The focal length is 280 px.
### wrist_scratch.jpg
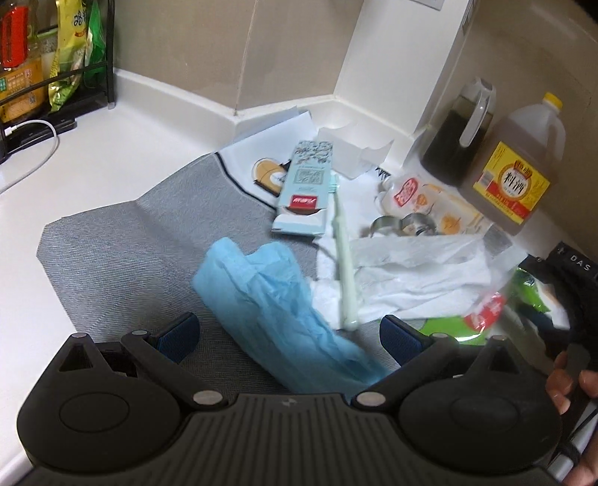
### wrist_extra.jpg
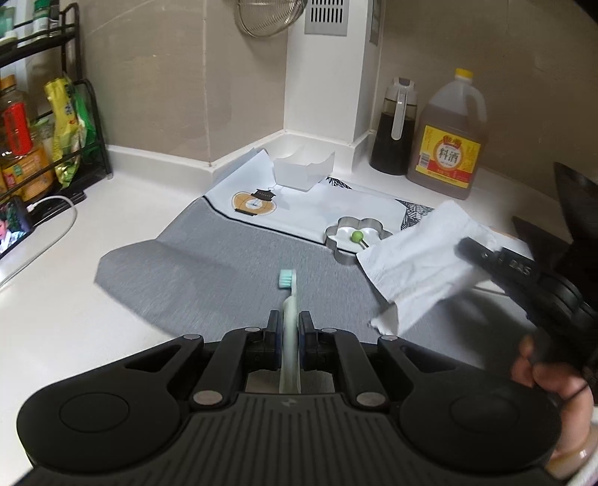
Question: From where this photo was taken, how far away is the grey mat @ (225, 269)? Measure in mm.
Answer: 287 mm

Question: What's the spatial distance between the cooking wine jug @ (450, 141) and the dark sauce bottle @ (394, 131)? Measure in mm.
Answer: 111 mm

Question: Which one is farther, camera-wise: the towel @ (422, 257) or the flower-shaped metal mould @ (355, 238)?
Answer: The flower-shaped metal mould

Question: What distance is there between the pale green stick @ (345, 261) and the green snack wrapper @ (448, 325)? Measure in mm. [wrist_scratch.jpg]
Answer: 100 mm

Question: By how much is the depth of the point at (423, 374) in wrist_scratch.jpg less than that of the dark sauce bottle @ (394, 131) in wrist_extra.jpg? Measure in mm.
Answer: 393 mm

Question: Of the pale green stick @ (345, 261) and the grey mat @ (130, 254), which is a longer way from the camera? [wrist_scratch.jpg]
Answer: The pale green stick

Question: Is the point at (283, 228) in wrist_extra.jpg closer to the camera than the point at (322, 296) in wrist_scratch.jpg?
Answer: No

